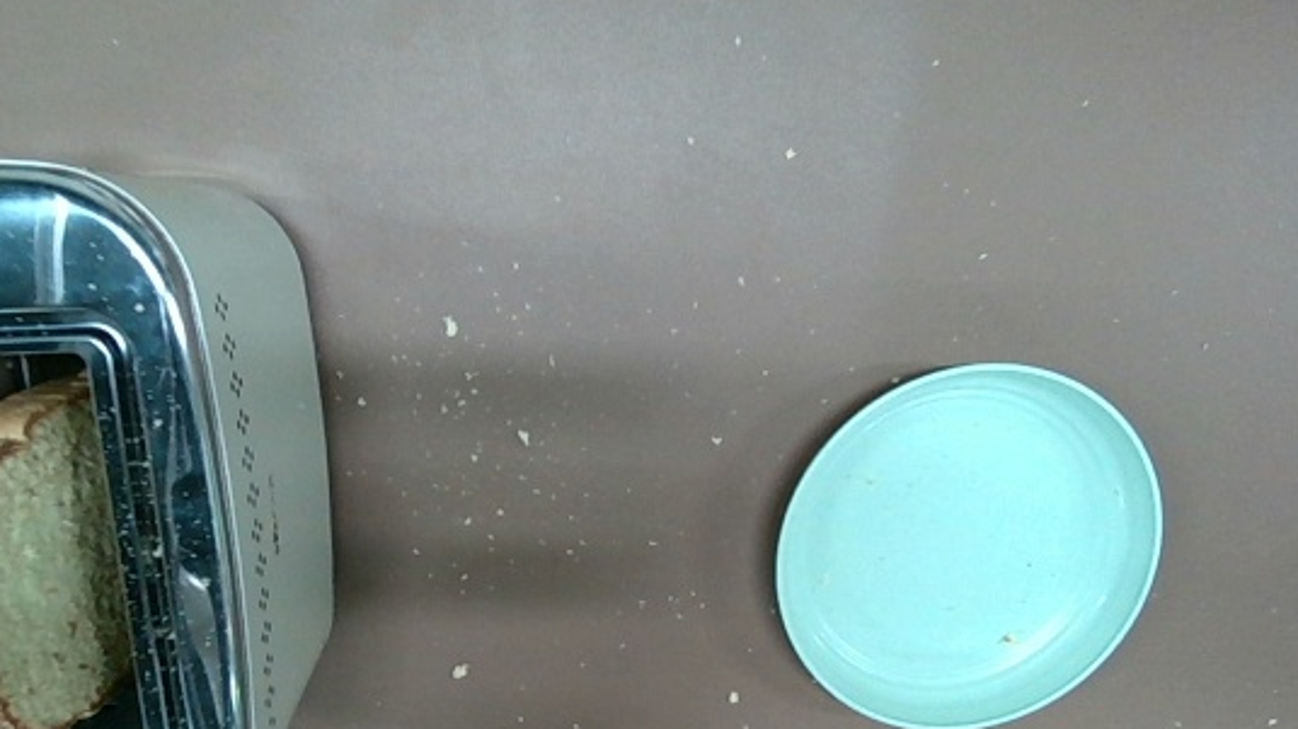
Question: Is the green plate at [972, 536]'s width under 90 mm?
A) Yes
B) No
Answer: B

